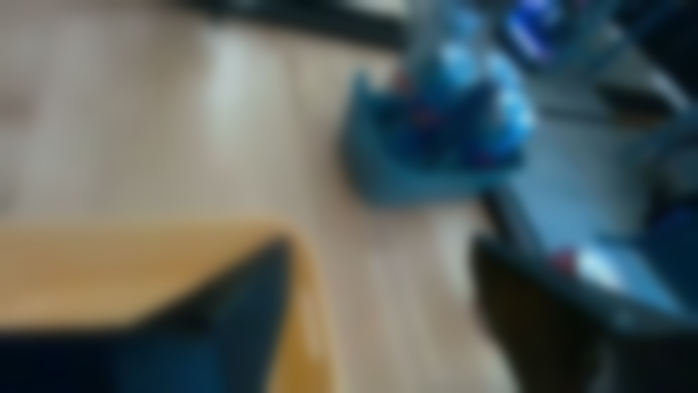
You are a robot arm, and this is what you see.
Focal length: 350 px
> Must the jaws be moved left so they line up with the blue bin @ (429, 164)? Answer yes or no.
no
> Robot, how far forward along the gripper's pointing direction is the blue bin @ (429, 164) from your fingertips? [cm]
33.3 centimetres
